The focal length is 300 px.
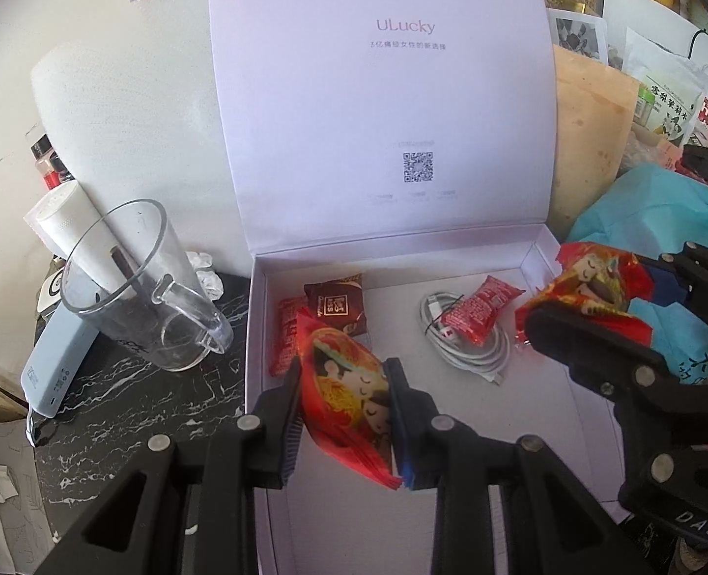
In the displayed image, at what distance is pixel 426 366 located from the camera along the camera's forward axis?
7.87 inches

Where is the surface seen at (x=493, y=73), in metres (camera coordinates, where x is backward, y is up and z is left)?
(-0.139, 0.134, -0.088)

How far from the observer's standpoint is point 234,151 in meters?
0.154

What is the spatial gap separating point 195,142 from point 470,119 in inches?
6.76

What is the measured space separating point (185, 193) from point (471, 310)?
21.3cm

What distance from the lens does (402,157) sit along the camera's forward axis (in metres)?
0.167

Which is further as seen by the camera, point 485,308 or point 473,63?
point 485,308

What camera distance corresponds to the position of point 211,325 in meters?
0.145

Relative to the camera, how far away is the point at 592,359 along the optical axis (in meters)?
0.066

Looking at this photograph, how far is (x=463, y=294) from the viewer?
0.759 feet

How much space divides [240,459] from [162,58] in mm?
209

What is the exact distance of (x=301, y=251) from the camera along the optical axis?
7.66 inches

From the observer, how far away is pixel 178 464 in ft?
0.192

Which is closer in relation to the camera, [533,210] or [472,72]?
[472,72]

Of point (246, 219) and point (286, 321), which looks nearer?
point (246, 219)

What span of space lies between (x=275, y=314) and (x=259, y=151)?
0.356 ft

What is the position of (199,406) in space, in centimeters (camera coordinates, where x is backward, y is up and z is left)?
(-18.9, -8.8, 11.3)

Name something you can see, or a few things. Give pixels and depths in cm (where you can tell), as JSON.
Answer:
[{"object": "red snack packet", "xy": [347, 386], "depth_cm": 9.5}, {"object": "light blue power bank", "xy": [54, 361]}, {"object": "brown chocolate packet", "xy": [336, 305], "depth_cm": 19.1}, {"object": "small red packet", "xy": [479, 306], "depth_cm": 20.1}, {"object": "glass mug", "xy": [135, 282]}, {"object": "open white gift box", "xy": [405, 532], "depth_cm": 13.8}]
